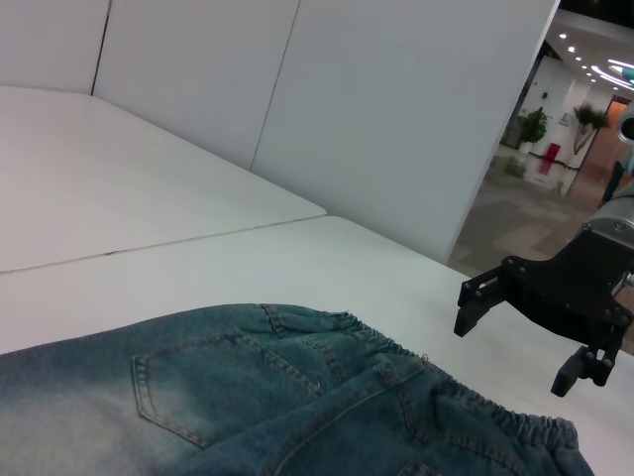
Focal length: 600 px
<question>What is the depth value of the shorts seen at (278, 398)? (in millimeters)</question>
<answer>It's 441 mm away.</answer>
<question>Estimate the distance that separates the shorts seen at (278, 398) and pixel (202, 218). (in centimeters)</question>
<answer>37.3 cm or so.</answer>
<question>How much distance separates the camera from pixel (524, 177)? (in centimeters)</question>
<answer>The depth is 433.2 cm.</answer>
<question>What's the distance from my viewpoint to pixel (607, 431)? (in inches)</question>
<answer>Roughly 22.6 in from the viewpoint.</answer>
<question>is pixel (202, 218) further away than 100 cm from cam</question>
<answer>No</answer>
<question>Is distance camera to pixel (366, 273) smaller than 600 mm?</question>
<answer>No</answer>
